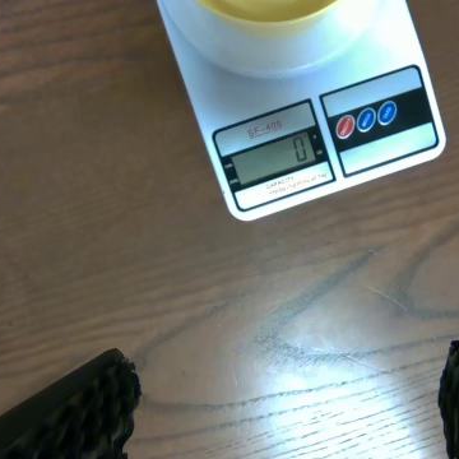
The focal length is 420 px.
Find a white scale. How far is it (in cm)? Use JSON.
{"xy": [319, 120], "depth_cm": 26.7}
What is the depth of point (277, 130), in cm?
26.7
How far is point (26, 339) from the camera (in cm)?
29.1
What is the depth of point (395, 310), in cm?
29.3
